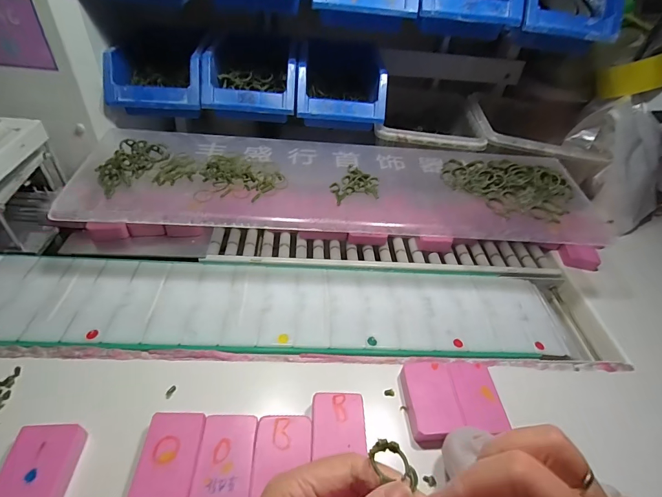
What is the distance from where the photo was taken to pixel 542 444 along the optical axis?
6.36 inches

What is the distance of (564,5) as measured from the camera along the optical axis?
465 mm

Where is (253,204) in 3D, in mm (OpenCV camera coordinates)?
(-86, -49, 398)

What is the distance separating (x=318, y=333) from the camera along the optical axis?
0.391 meters

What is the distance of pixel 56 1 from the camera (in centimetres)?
40.8

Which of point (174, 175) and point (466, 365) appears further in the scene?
point (174, 175)

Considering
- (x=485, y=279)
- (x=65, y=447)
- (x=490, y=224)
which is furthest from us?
(x=485, y=279)

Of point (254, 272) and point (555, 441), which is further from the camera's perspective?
point (254, 272)

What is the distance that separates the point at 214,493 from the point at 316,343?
6.17 inches

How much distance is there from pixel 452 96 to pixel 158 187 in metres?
0.521

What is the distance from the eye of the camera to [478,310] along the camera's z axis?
1.420 feet

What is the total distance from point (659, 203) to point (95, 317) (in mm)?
895

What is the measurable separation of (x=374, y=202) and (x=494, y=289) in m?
0.196

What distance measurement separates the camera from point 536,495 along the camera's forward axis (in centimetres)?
14.7

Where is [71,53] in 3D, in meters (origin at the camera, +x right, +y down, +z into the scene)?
(-0.316, -0.238, 0.442)

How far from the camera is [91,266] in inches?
16.91

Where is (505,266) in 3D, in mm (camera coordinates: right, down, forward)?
(249, 25, 517)

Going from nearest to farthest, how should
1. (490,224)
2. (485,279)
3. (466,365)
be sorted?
(466,365) → (490,224) → (485,279)

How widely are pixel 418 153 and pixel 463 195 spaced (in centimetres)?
10.4

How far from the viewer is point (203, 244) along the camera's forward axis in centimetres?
48.7

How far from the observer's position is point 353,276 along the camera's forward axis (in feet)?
1.499

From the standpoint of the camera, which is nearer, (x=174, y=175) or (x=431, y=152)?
(x=174, y=175)

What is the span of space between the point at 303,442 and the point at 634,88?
646 millimetres
